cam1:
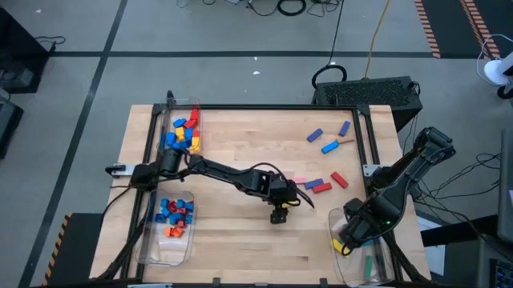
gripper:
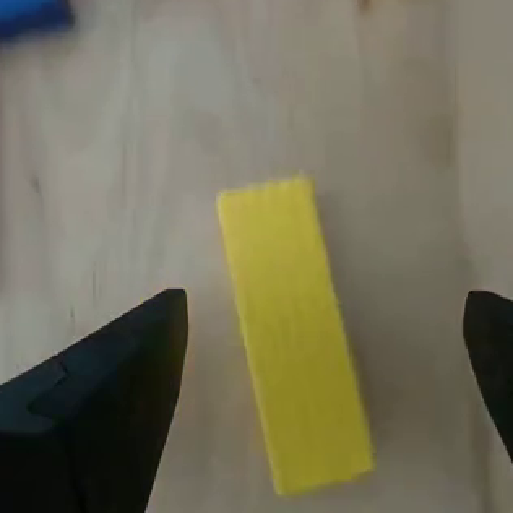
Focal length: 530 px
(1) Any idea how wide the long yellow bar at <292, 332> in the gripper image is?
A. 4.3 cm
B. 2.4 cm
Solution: B. 2.4 cm
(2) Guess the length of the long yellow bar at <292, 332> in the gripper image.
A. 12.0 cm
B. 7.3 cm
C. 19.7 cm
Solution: B. 7.3 cm
